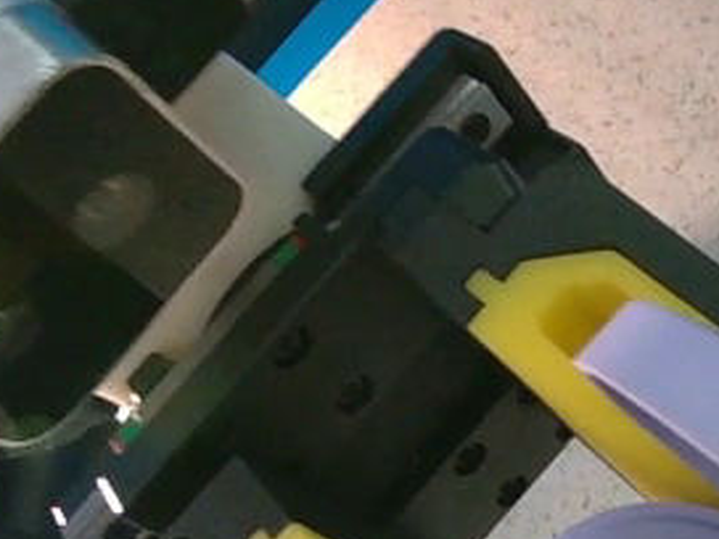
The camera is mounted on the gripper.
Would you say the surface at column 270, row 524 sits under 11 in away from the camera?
yep
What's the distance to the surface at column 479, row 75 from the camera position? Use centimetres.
15.6 cm
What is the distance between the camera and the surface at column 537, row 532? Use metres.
0.407 m
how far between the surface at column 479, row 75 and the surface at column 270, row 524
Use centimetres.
7.3 cm
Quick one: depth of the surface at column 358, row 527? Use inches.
6.0 in
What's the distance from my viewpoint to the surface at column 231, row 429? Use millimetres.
146 mm
